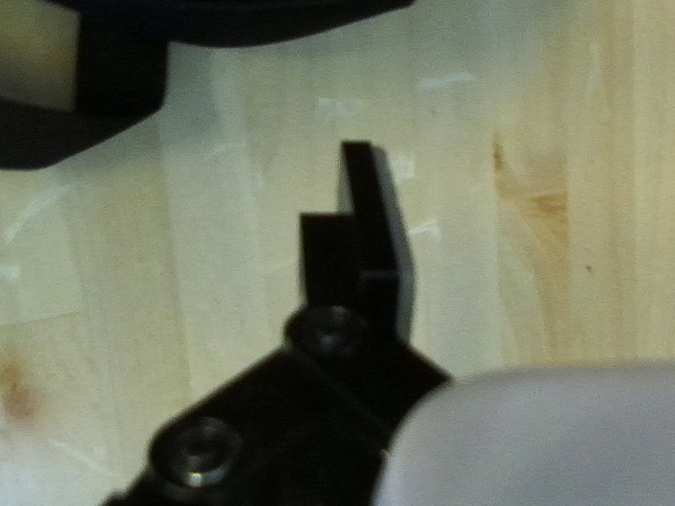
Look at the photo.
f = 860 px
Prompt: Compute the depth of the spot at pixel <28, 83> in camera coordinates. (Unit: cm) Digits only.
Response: 23.1

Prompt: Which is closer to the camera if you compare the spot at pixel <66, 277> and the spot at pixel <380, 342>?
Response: spot at pixel <380, 342>

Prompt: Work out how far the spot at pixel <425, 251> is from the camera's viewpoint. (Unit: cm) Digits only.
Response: 29.1

